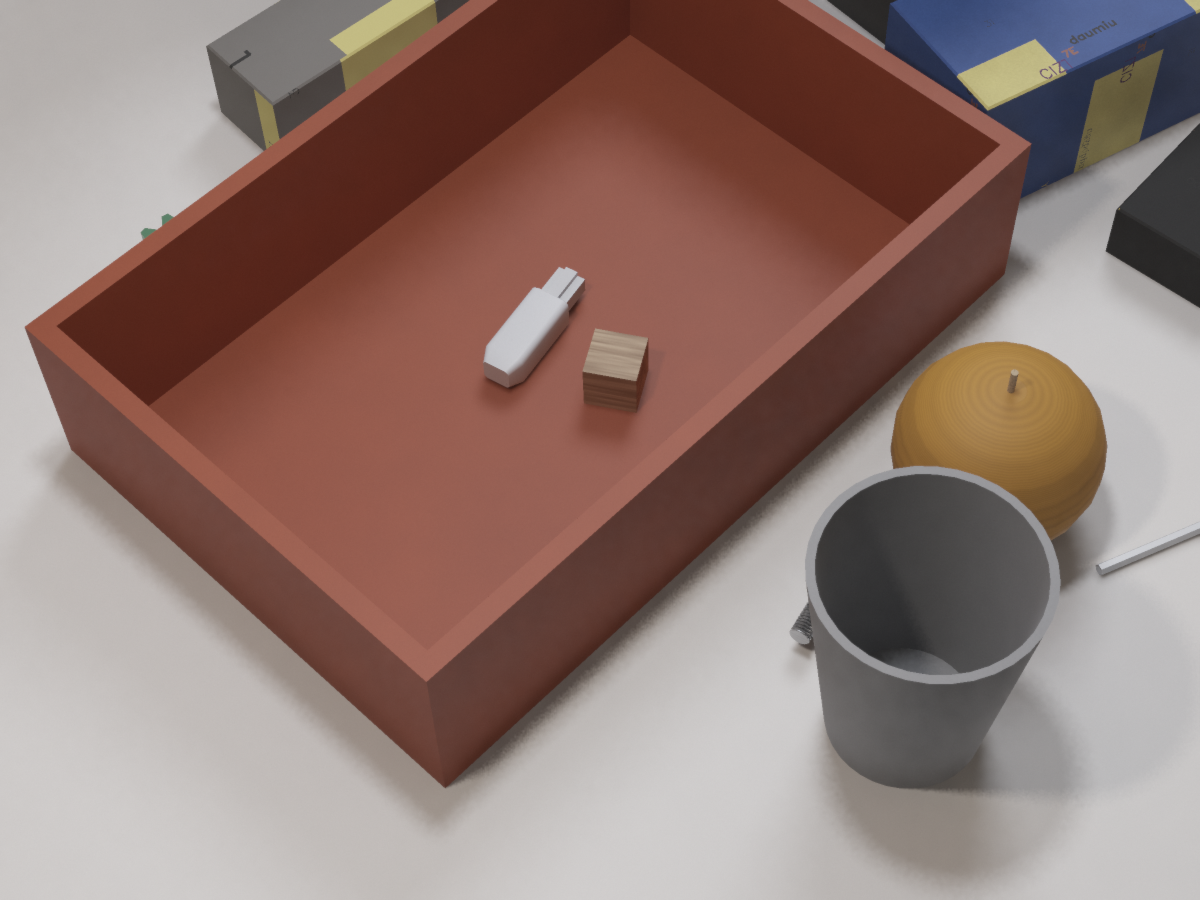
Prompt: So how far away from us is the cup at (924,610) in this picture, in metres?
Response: 0.757 metres

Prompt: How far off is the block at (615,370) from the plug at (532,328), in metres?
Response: 0.040 metres

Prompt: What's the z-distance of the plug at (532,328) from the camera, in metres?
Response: 0.838 metres

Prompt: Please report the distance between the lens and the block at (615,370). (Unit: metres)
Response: 0.820 metres

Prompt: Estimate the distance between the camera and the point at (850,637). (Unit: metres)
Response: 0.758 metres

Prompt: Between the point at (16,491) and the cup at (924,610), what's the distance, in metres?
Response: 0.331 metres

